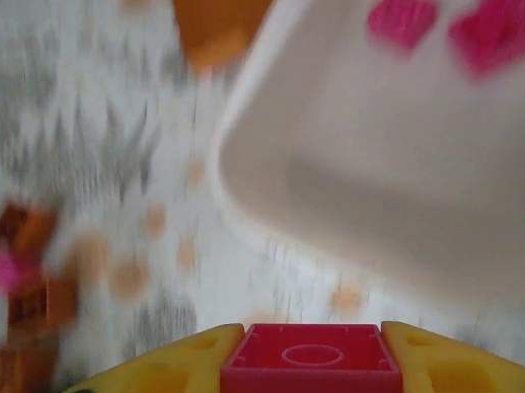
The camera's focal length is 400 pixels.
**Question:** The white tray at [451, 186] to the left of the fingertips? Write 1 for yes and 0 for no.
**Answer:** 0

**Question:** with the brown lego at [25, 229] stationary, does the gripper need to move left to line up with it? Write 1 for yes and 0 for no.
**Answer:** 1

**Question:** Based on this photo, does the end effector appear right of the brownish-orange block at [44, 305]? Write 1 for yes and 0 for no.
**Answer:** 1

